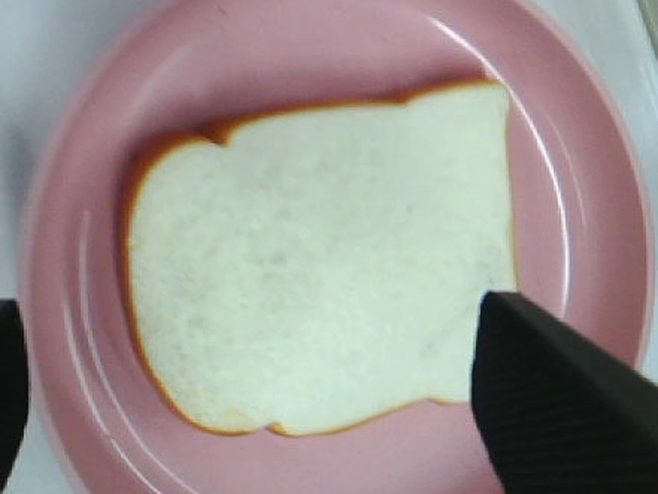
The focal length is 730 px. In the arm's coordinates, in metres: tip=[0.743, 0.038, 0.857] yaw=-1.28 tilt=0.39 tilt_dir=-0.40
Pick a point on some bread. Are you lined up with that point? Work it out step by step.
Bread: at (326, 254)
Where the gripper would land: (153, 238)
Offset right in the picture ≈ 0.053 m
Offset up in the picture ≈ -0.005 m
Picture right, in the arm's axes = (cos(yaw), sin(yaw)) = (cos(-1.28), sin(-1.28)) = (0.287, -0.958)
Picture up, in the arm's axes = (-sin(yaw), cos(yaw)) = (0.958, 0.287)
Move = offset right * picture right + offset up * picture up = 0.053 * (0.287, -0.958) + (-0.005) * (0.958, 0.287) = (0.010, -0.052) m
Goal = tip + move = (0.743, 0.038) + (0.010, -0.052) = (0.753, -0.014) m
Distance to move = sqrt(0.010^2 + (-0.052)^2) = 0.053 m
Lined up (within 0.02 m)? 0.053 >= 0.02, so no
